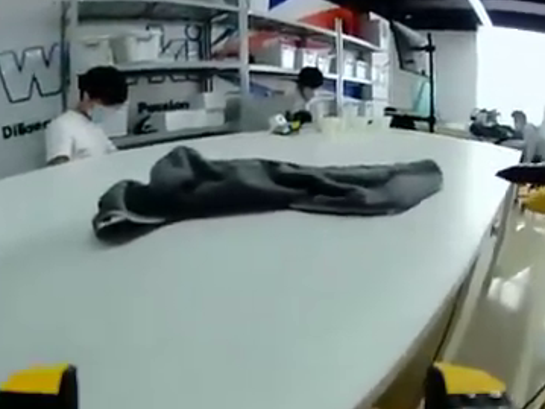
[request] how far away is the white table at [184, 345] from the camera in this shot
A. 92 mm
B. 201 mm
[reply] B
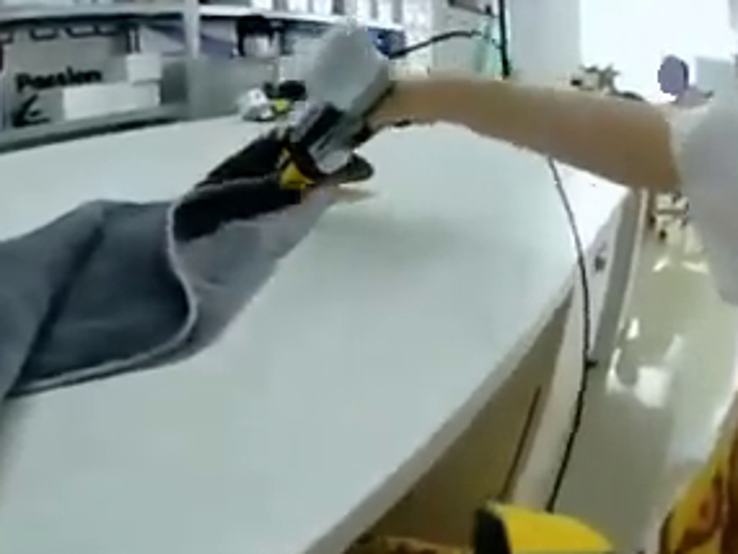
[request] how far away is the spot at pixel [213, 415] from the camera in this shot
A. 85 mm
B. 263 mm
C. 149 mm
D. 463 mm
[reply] B
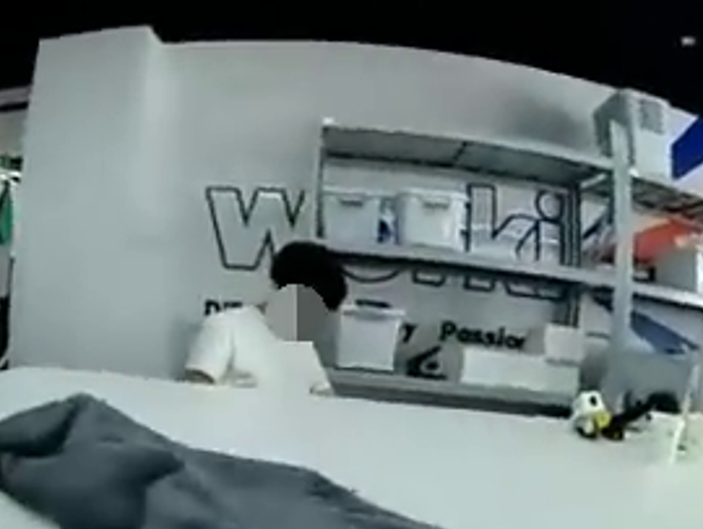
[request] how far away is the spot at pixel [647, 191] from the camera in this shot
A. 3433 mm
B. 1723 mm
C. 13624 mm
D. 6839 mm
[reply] A
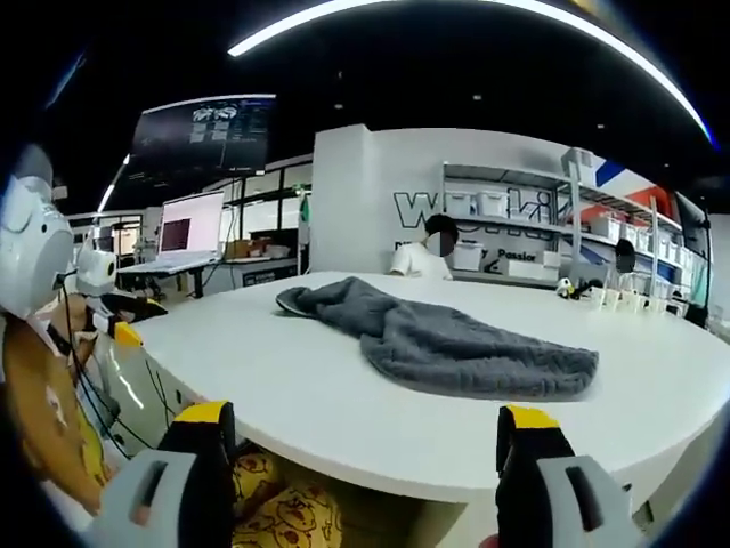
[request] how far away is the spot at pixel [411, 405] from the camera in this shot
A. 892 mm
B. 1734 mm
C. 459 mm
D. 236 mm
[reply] D
